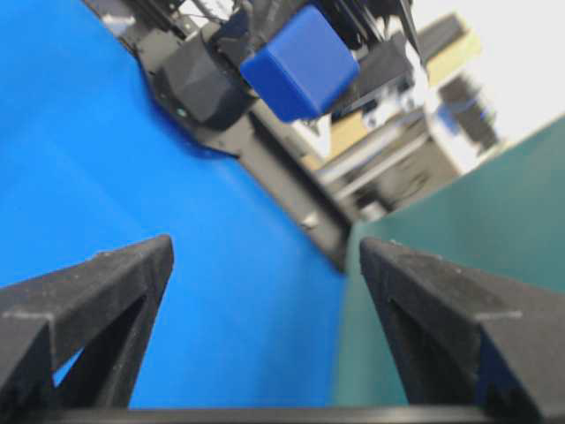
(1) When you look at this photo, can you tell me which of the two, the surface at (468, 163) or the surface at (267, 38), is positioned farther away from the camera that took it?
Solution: the surface at (468, 163)
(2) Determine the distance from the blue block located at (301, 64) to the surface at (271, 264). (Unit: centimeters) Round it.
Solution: 49 cm
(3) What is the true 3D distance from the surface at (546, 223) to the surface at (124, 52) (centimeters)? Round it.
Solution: 57 cm
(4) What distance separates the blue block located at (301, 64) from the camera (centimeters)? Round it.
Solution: 27 cm
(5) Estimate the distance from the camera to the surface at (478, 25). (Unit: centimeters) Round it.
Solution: 297 cm
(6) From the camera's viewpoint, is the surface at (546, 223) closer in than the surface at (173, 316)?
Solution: nope
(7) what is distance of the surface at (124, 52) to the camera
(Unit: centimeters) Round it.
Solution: 72 cm
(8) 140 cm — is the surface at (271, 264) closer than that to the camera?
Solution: yep
